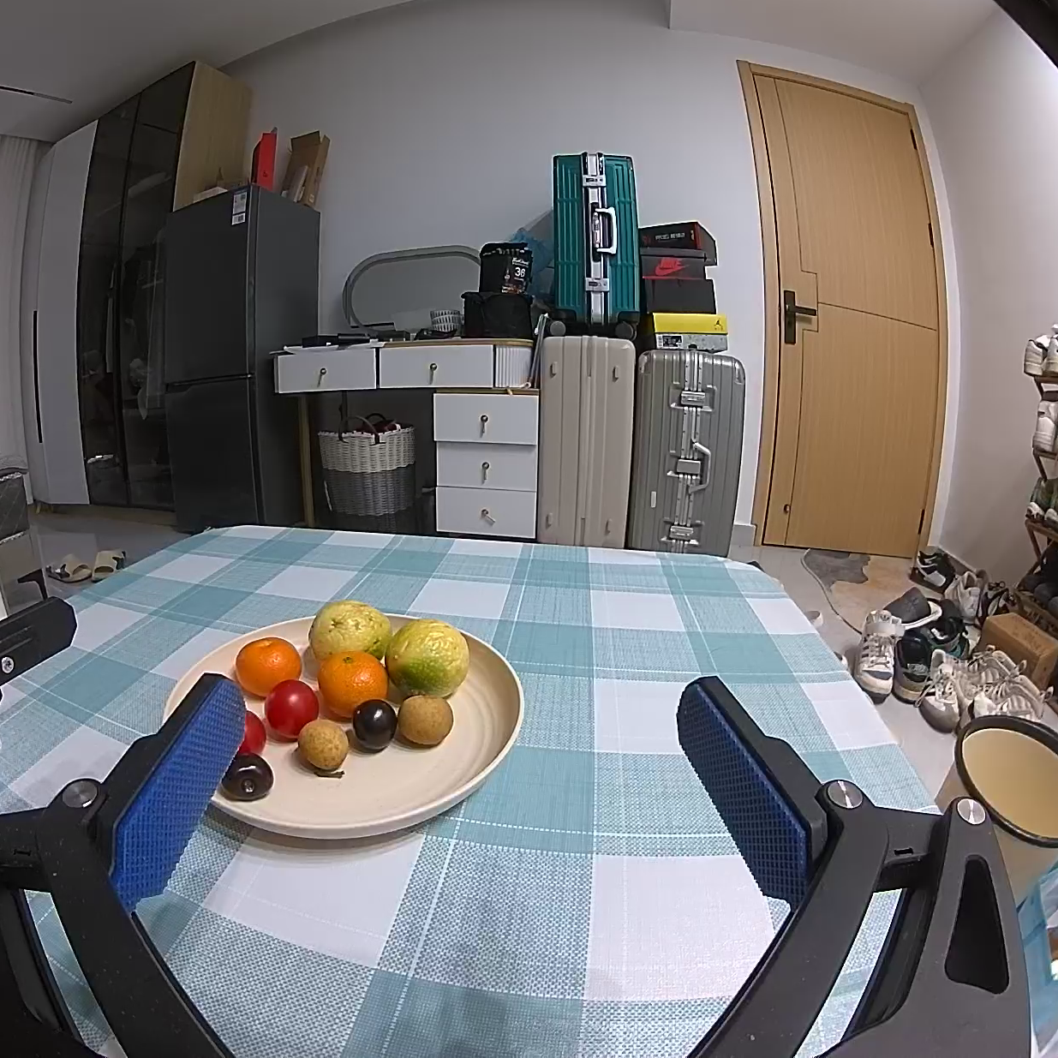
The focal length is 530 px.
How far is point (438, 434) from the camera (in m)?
1.727
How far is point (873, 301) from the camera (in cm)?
152.9
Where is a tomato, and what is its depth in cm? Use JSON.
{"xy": [291, 703], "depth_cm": 25.7}
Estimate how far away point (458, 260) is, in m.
1.901
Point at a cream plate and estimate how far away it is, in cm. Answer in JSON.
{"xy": [391, 789], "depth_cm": 23.2}
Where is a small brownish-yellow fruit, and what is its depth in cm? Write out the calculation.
Pixel: (425, 720)
Edges: (398, 720), (453, 720)
Span in the image = 453 - 398 = 55 px
Real span ≈ 2.8 cm
Depth = focal length · real span / span in the image = 530 · 2.8 / 55 = 27.0 cm
